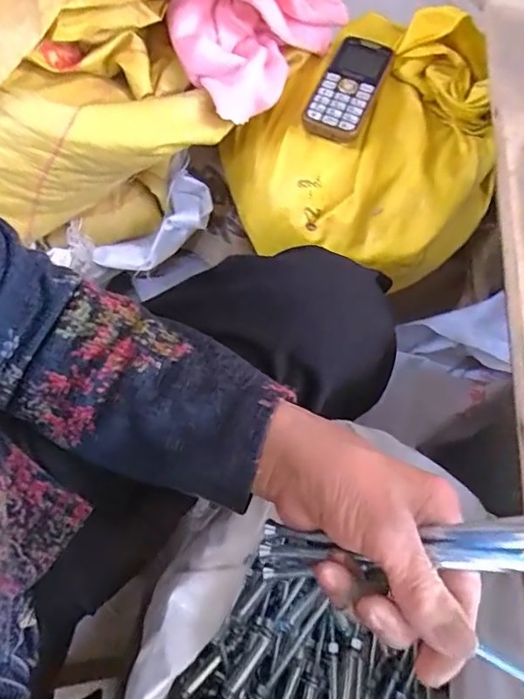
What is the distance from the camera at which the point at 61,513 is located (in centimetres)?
36.3

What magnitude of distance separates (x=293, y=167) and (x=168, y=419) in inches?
11.24

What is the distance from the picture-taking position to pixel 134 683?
0.366 m

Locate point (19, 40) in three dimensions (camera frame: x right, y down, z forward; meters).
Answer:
(-0.198, -0.253, 0.400)

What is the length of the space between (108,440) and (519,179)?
0.358m

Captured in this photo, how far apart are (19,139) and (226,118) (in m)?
0.188

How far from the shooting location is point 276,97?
1.535 ft

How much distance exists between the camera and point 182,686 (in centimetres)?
43.6

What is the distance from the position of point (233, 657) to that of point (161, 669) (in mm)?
90

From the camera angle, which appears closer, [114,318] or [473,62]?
[114,318]

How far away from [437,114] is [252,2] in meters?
0.226

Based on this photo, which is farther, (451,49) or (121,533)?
(451,49)

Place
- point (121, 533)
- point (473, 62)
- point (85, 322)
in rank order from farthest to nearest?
point (473, 62), point (121, 533), point (85, 322)

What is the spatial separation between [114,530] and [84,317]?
0.187 metres

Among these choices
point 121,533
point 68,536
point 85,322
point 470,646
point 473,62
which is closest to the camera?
point 470,646

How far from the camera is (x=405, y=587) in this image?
9.95 inches

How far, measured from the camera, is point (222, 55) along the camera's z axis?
0.451m

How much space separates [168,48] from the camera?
49.2 centimetres

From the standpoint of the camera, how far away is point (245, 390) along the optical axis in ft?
0.983

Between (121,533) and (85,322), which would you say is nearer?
(85,322)

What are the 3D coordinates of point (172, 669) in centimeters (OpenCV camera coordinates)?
(-5.9, 20.6, 37.0)

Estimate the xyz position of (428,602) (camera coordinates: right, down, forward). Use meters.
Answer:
(0.075, 0.111, 0.249)

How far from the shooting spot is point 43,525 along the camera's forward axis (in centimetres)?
36.6
